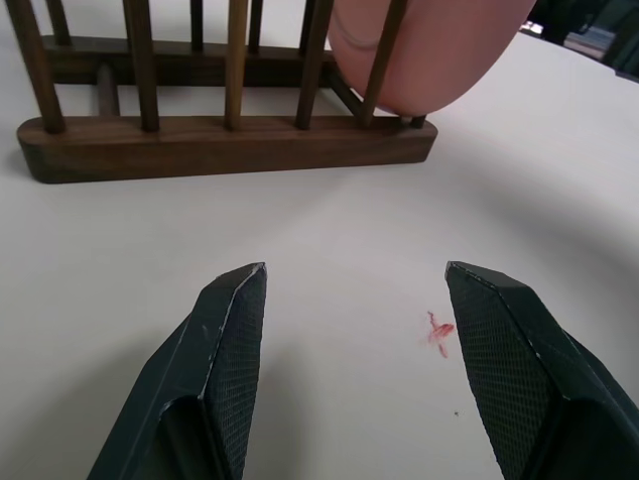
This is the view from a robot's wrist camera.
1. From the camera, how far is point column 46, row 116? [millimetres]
163 mm from the camera.
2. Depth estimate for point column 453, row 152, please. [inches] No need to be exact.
That's 11 in.
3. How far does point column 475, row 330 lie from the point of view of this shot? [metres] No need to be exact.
Maybe 0.09 m.
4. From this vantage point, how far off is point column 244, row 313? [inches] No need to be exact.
Maybe 3 in.
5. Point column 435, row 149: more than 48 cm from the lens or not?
no
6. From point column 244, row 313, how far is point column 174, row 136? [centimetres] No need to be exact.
It comes to 13 cm.
